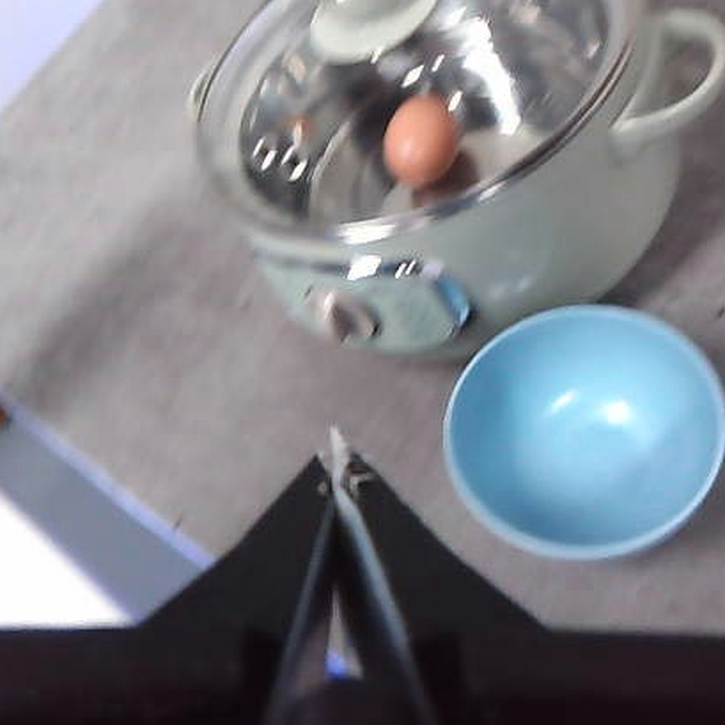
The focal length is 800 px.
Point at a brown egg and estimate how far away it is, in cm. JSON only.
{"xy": [420, 139], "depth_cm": 45.1}
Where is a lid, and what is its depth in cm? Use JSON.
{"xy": [495, 9], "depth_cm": 45.1}
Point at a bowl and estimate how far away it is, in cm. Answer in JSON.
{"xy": [585, 428], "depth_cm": 40.0}
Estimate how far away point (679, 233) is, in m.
0.45
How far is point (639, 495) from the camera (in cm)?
37.0
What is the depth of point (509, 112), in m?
0.50
